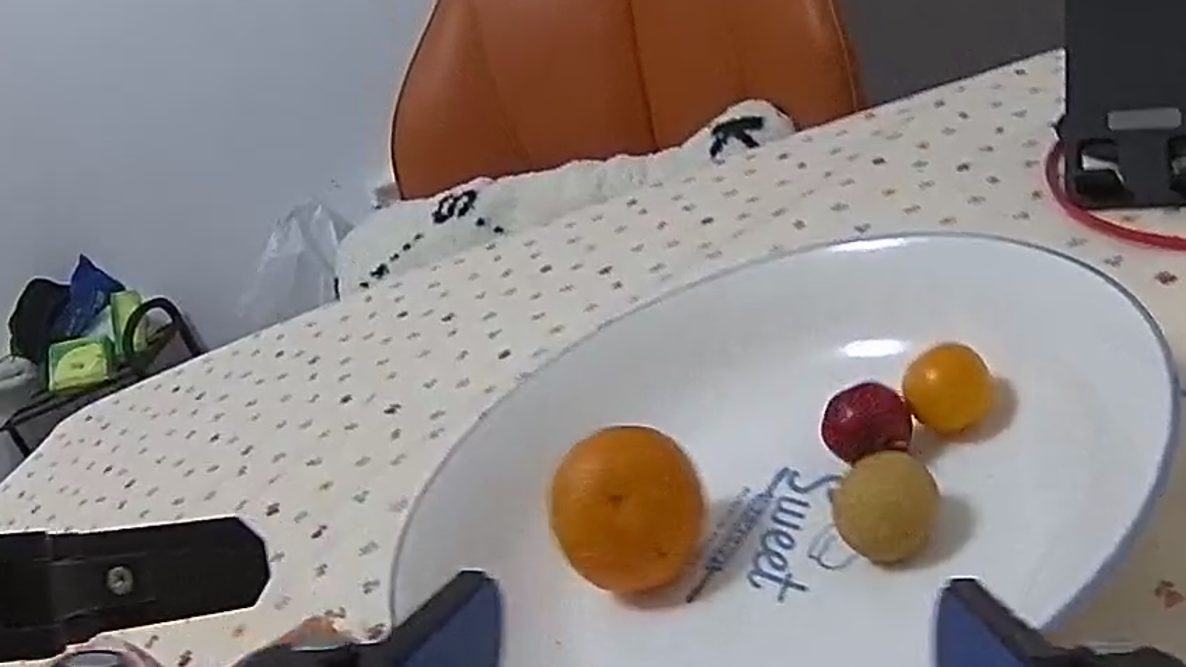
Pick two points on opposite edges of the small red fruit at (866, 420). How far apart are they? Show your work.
True size: about 2.4 cm
Opposite edges: (822, 431), (909, 410)
Size in pixels = sqrt((909 - 822)^2 + (431 - 410)^2) = 89 px
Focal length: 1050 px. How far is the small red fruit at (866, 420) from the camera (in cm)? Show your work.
Distance = focal length * true size / size in pixels = 1050 * 2.4 / 89 = 28.3 cm
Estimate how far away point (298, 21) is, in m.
1.701
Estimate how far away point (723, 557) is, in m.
0.282
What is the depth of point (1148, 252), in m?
0.347
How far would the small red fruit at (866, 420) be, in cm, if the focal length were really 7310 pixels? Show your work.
Distance = focal length * true size / size in pixels = 7310 * 2.4 / 89 = 197.1 cm
